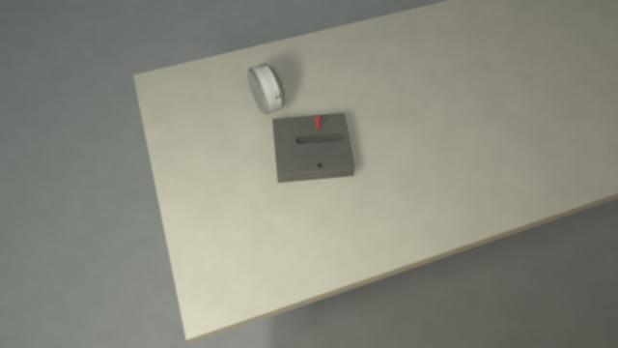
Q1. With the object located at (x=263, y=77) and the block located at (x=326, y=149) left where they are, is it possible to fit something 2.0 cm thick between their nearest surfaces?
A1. no

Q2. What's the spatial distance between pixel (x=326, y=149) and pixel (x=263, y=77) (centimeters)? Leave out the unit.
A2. 16.0

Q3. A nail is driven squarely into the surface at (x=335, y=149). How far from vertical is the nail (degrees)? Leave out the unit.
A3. 0

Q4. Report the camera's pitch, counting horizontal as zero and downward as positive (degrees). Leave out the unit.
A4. 59

